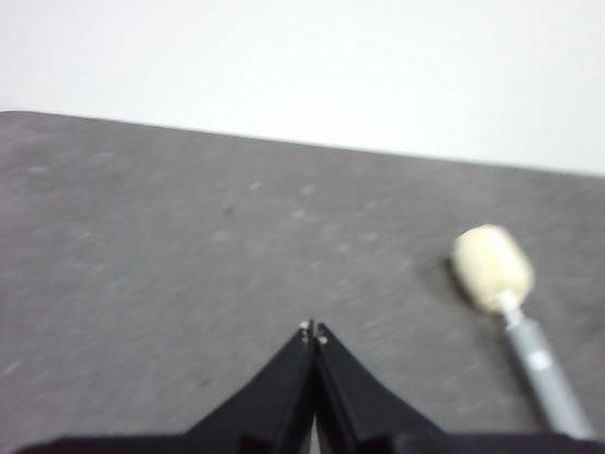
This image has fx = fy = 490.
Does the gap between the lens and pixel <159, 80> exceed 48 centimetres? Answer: Yep
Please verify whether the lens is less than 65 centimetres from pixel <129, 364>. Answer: Yep
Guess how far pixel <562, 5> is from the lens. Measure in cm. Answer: Close to 69 centimetres.
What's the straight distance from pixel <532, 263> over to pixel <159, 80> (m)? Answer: approx 0.54 metres
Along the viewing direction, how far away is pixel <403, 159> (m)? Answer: Depth: 0.76 metres.
